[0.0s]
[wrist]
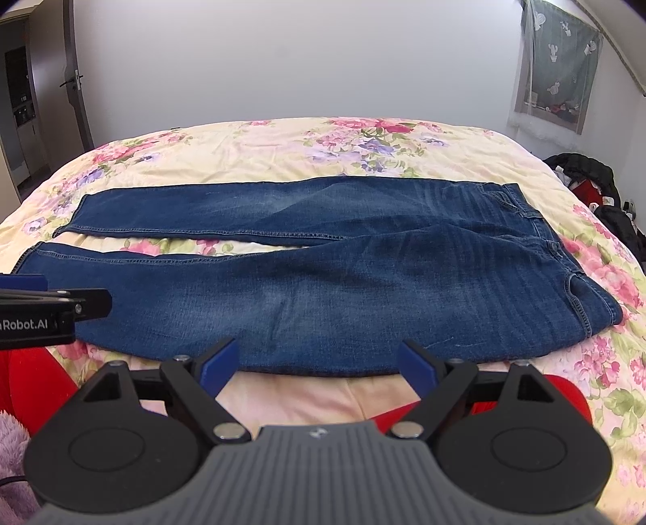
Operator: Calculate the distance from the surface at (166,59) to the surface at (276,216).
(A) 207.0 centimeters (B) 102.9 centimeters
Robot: A
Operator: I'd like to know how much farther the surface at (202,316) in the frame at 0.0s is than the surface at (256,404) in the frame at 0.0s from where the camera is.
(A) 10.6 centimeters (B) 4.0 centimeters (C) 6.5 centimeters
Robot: C
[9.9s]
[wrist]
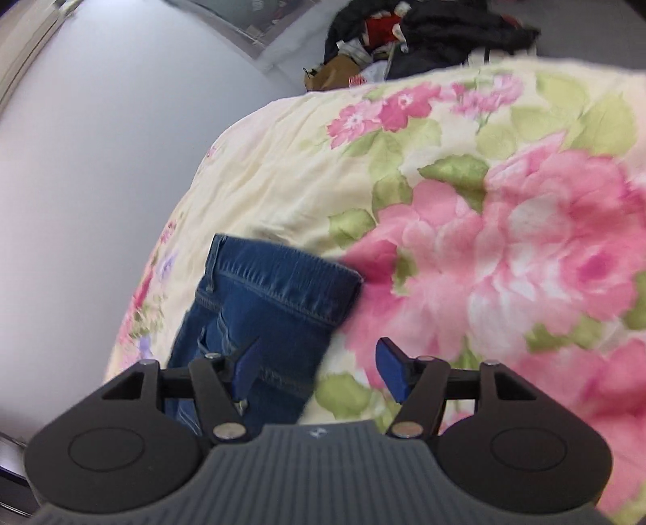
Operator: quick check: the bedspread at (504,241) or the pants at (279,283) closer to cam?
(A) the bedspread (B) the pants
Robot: A
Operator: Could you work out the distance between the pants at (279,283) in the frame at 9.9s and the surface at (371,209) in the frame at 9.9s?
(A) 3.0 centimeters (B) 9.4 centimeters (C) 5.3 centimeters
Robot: B
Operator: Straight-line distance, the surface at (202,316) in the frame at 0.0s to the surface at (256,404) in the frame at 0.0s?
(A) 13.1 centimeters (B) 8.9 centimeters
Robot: A
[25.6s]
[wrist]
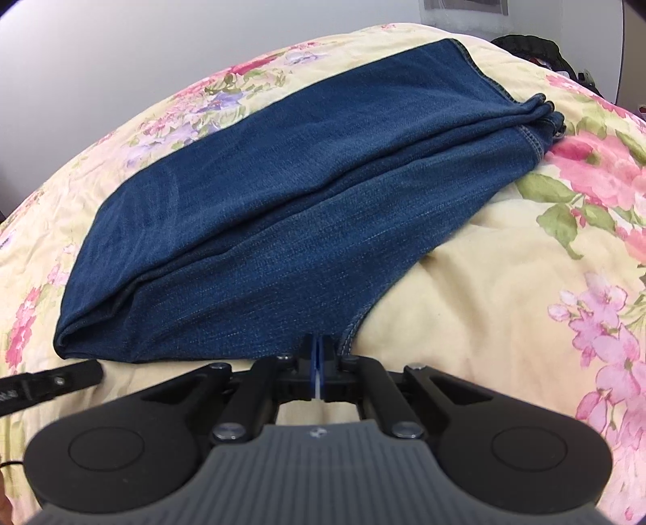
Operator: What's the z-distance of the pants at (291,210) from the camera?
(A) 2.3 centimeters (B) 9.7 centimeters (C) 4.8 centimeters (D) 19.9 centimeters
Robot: D
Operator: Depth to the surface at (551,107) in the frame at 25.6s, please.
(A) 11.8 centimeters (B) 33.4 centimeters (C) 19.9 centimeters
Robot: C
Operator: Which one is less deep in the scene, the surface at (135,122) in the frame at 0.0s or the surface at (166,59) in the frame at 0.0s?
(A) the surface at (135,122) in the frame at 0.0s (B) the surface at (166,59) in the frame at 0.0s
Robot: B
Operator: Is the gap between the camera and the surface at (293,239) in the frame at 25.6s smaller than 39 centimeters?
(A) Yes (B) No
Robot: A
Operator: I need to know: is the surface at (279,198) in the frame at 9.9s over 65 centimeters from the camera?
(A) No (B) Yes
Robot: A
